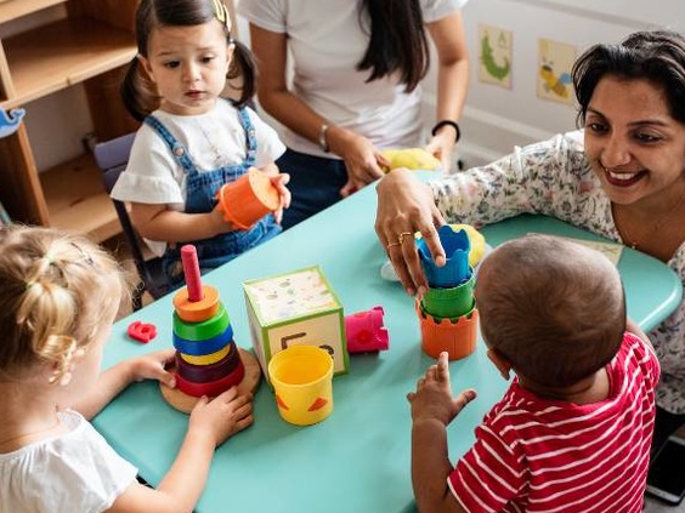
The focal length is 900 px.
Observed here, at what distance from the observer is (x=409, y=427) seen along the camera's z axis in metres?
1.27

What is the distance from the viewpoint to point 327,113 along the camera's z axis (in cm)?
239

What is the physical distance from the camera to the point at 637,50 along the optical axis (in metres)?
1.47

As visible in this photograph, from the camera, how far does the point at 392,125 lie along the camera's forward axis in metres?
2.41

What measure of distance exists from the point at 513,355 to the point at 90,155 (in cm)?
239

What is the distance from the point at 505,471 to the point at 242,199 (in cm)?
82

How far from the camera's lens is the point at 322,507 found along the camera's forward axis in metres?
1.16

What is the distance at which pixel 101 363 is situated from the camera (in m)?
1.42

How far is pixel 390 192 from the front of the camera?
162 cm

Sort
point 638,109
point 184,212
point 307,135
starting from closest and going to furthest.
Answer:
point 638,109
point 184,212
point 307,135

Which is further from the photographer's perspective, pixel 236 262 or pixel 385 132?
pixel 385 132

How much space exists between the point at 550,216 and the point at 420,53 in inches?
29.6

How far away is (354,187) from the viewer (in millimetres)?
2247

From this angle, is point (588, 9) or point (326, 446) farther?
point (588, 9)

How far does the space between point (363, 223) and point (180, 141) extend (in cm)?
47

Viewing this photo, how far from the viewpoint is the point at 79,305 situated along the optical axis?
3.87 feet

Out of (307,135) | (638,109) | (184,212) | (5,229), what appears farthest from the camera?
(307,135)

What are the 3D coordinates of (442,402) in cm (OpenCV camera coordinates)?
(14, 20, 125)

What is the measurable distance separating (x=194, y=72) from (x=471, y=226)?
0.65 meters

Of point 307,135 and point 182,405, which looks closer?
point 182,405

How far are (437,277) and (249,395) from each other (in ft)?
1.09

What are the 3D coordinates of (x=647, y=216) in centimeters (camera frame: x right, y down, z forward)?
(56, -7, 164)

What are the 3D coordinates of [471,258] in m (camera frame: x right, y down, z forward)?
(0.22, 0.00, 1.51)
